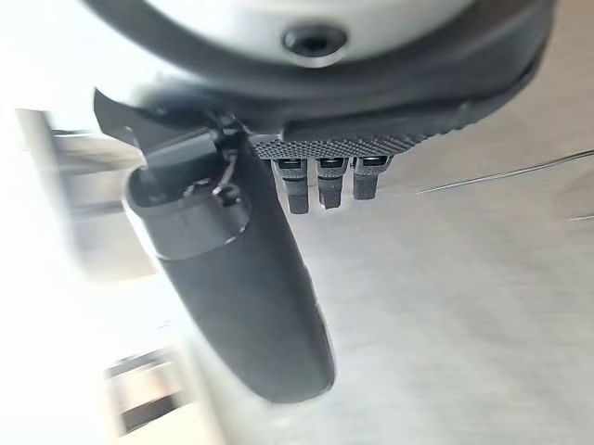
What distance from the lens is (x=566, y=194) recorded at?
47.7cm

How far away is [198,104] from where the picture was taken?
0.174 feet

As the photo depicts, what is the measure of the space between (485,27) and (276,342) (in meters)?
0.08

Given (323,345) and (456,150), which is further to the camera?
(456,150)

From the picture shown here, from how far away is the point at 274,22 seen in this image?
43mm

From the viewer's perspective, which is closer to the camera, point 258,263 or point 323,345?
point 258,263

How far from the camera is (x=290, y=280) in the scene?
66 millimetres

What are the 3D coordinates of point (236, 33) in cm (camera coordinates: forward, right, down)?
(4.5, -1.0, -3.2)

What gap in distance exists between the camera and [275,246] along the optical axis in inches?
2.42

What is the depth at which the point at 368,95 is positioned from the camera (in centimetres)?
5.3

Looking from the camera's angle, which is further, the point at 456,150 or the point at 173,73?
the point at 456,150

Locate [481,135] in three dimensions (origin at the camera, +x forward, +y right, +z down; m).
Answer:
(0.561, 0.368, -0.195)

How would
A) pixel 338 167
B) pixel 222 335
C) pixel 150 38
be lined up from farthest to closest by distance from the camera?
pixel 338 167 → pixel 222 335 → pixel 150 38

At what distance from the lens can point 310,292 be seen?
75 millimetres

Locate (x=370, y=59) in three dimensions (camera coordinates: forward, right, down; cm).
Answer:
(4.8, 1.3, -3.0)

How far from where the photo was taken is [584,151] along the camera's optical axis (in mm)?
453

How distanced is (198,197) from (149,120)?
18 mm

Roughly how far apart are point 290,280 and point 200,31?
5.1 centimetres

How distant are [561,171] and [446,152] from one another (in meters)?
0.20

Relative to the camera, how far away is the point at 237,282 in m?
0.06

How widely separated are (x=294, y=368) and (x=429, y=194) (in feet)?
2.17

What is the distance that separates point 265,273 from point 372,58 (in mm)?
46

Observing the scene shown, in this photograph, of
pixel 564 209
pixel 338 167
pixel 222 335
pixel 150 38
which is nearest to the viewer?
pixel 150 38
